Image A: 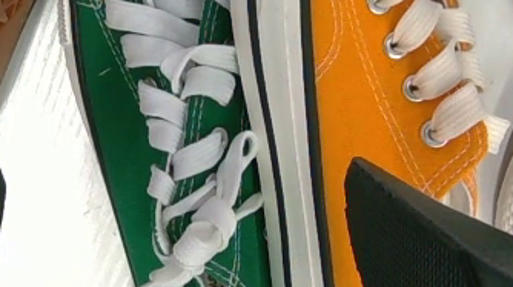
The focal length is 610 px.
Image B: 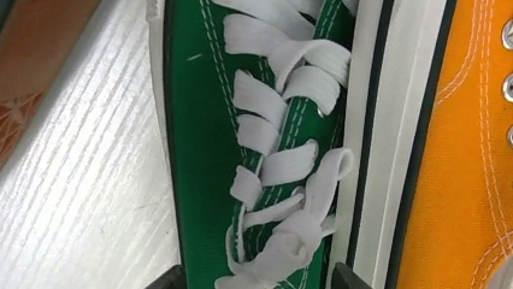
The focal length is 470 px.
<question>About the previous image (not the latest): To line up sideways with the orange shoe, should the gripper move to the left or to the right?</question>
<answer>Right.</answer>
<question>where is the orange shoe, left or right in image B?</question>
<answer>Right.</answer>
